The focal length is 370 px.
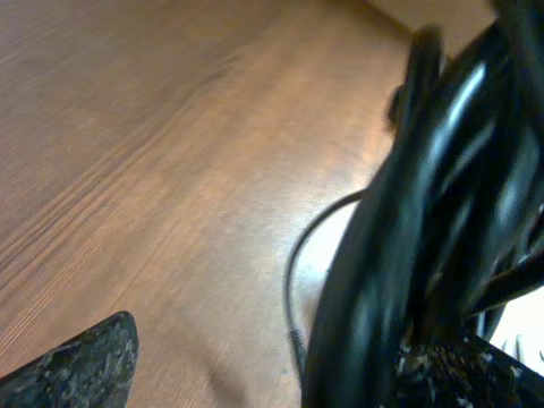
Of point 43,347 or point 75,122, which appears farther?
point 75,122

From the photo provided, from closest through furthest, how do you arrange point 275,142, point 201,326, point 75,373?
point 75,373, point 201,326, point 275,142

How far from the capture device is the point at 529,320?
159.3 centimetres

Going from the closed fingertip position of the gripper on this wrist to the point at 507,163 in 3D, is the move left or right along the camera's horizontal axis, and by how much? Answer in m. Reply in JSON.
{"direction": "right", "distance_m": 0.057}

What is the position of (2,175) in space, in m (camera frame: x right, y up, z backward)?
(-0.245, 0.026, -0.346)

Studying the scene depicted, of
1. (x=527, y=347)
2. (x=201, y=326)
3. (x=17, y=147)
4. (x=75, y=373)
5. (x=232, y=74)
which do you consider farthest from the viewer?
(x=527, y=347)

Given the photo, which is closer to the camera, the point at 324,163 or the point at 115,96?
the point at 115,96

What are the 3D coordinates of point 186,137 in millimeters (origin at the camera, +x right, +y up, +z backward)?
(-99, 77, -435)

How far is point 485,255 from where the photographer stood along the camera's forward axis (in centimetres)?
9.6

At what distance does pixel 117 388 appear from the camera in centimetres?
8.6

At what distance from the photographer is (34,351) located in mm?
291

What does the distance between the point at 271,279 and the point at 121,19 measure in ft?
1.28

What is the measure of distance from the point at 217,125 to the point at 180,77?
83 millimetres

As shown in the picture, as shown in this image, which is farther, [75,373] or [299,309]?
[299,309]

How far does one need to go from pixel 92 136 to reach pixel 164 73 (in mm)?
132

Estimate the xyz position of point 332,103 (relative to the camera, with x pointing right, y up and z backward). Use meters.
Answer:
(0.093, 0.152, -0.556)

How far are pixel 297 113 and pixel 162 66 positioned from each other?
0.614 ft

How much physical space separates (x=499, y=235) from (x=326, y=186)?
0.38m

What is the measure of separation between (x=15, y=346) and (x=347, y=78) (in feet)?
1.80

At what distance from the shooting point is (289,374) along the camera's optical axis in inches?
13.64

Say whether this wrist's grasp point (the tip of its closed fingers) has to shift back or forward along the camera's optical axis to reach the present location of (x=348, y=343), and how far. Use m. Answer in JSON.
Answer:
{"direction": "back", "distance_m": 0.018}

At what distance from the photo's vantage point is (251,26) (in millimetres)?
577

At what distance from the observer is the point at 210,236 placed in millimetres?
386

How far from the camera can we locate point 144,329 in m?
0.32

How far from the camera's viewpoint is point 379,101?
1.976 feet

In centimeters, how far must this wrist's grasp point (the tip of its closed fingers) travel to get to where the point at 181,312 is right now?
26.8

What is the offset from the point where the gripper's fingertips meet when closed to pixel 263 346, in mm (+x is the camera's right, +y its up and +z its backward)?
(-12, -102, -256)
